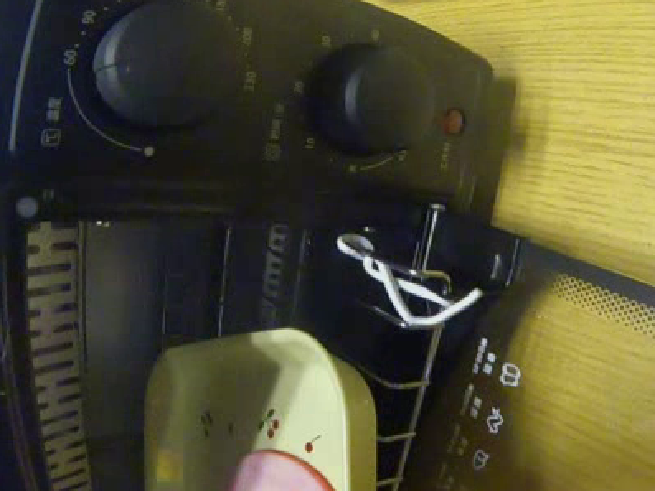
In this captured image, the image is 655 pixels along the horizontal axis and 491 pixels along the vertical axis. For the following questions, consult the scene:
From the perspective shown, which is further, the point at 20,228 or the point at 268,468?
the point at 268,468

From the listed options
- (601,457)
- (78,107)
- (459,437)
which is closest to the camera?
(78,107)

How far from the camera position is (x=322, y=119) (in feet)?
0.488

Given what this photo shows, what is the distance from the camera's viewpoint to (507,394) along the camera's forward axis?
6.29 inches

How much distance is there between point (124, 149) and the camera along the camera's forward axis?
122 mm

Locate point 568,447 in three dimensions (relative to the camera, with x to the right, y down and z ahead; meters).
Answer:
(0.079, 0.073, 0.146)

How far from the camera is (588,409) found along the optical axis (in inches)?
5.59

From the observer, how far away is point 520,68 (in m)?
0.195

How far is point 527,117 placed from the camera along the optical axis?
194 mm

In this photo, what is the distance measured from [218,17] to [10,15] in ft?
0.169

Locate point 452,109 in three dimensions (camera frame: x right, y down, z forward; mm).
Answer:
(44, -56, 179)

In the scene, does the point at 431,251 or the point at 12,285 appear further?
the point at 431,251

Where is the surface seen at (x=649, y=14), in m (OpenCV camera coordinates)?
(0.111, -0.098, 0.145)

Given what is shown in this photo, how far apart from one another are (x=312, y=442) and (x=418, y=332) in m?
0.051

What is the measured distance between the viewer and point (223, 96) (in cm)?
12.5

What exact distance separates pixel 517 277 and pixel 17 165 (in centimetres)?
14.4

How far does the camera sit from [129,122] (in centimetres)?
11.9

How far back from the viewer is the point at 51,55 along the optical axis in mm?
104

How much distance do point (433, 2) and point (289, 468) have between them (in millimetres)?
240

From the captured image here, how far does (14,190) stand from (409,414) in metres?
0.141

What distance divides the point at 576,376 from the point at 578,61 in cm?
13.0

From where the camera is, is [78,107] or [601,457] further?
[601,457]

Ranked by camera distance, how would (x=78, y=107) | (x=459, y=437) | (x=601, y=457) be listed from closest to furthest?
(x=78, y=107) → (x=601, y=457) → (x=459, y=437)
